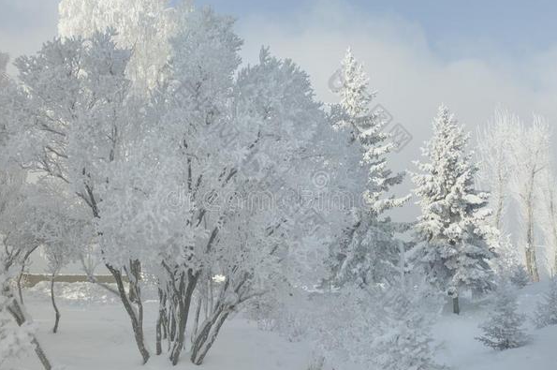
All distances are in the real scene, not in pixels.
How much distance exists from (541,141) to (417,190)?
42.6 feet

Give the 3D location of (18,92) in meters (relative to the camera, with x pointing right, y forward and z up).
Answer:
(-5.11, 9.93, 1.82)

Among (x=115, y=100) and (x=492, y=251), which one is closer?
(x=115, y=100)

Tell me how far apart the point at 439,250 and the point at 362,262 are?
515 centimetres

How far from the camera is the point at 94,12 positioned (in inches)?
916

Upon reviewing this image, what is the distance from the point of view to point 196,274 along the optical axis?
10131mm

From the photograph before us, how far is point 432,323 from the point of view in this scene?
9.61 m

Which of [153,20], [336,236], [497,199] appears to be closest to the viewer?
[336,236]

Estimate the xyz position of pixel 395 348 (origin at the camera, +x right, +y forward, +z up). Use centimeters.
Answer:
(221, 952, -310)

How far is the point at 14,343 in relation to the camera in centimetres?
595

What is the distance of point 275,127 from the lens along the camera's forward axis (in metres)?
9.51

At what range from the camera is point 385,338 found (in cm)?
946

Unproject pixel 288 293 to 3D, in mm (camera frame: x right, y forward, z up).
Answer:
(217, 10616, -2289)

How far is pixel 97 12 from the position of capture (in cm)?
2324

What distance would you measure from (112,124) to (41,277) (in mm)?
19411

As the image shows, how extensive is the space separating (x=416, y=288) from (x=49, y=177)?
867 cm

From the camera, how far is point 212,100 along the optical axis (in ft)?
30.8

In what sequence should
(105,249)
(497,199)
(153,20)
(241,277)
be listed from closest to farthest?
1. (105,249)
2. (241,277)
3. (153,20)
4. (497,199)

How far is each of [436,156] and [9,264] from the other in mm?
19572

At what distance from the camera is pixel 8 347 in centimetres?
588

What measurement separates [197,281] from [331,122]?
4.85 m

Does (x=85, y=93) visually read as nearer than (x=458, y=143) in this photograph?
Yes

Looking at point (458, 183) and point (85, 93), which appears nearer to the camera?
point (85, 93)
